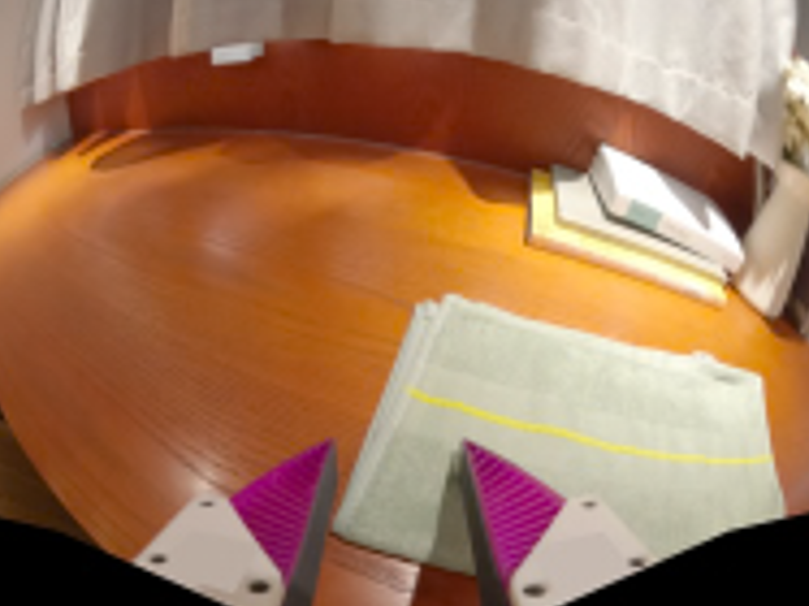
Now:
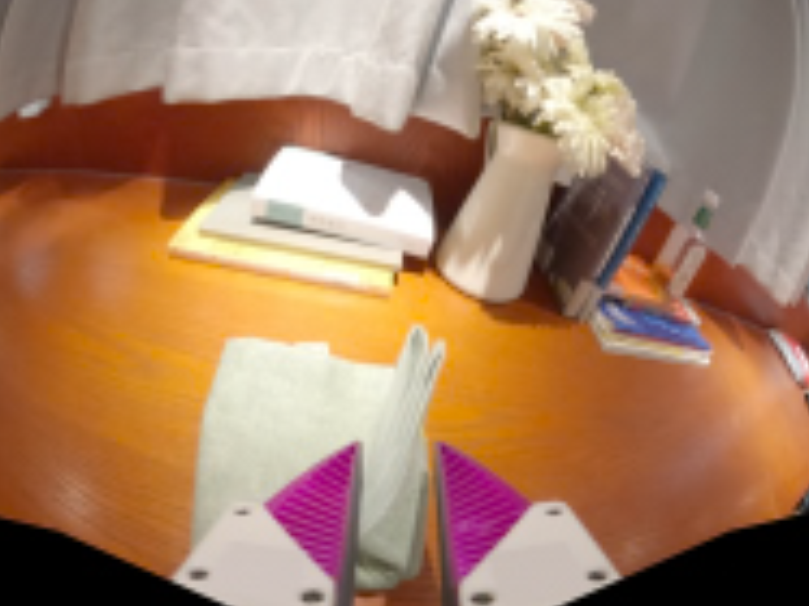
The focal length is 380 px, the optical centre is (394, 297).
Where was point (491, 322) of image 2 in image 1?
[771, 335]
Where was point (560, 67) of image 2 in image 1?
out of view
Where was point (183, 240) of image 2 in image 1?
[544, 228]
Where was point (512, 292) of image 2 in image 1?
[778, 310]
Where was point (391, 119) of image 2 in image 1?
[742, 147]
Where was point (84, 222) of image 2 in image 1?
[372, 191]
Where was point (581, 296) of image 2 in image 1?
out of view
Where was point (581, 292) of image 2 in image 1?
out of view
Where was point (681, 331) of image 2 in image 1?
out of view
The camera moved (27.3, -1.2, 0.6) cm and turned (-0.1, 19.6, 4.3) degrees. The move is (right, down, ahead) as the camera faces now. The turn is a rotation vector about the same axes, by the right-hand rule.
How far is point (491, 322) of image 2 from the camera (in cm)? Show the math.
In image 1: (771, 335)
Lens distortion: too large to triangulate
Depth by eye ~ 44.9 cm
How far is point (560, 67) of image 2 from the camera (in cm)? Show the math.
In image 1: out of view, so can't triangulate
Depth by eye ~ 29.6 cm
